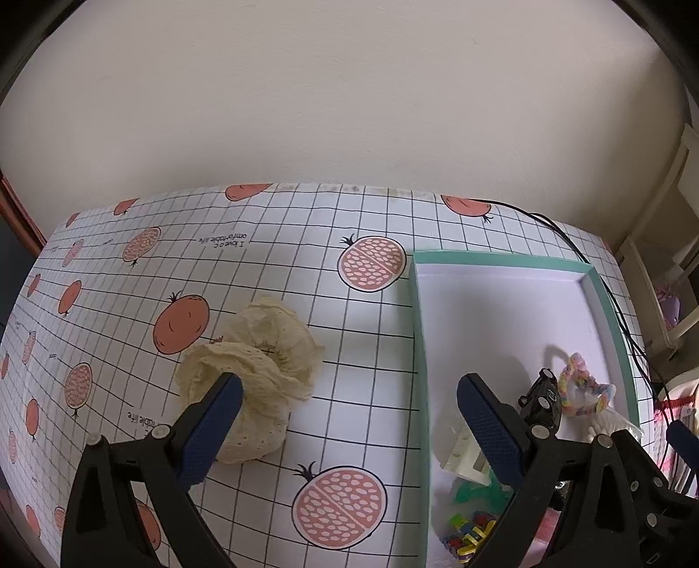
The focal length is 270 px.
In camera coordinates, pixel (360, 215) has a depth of 0.291 m.
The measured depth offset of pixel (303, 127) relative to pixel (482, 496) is 0.169 m.
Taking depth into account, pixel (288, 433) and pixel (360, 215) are 0.231 m apart.
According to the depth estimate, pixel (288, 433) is 0.176 m from the camera.
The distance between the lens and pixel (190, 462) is 0.058 m.
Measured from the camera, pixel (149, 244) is 0.292 m away.
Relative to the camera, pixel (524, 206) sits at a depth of 0.327 m.
